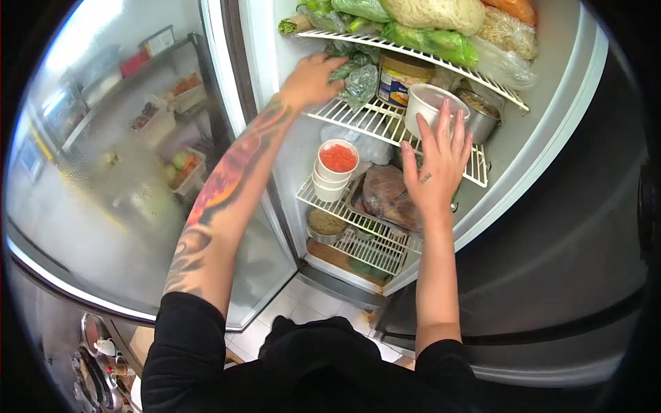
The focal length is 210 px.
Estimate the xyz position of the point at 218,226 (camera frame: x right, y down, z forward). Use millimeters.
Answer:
(-148, 19, 250)

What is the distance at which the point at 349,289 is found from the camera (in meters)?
1.245

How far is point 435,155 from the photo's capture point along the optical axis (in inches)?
11.55

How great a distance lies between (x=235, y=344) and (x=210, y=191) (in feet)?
4.809

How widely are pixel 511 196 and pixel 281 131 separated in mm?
397

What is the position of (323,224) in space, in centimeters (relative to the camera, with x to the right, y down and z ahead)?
(-3.4, 4.9, 84.8)

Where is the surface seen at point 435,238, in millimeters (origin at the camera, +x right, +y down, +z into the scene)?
(178, 46, 333)

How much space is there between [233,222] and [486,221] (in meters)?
0.443

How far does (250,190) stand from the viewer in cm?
28.9

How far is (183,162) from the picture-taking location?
1.198 meters

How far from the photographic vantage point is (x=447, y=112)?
271 mm

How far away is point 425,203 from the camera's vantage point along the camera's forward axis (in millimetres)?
322

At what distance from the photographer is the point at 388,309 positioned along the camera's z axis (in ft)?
4.300

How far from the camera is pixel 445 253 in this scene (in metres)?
0.333

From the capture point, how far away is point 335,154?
1.817ft
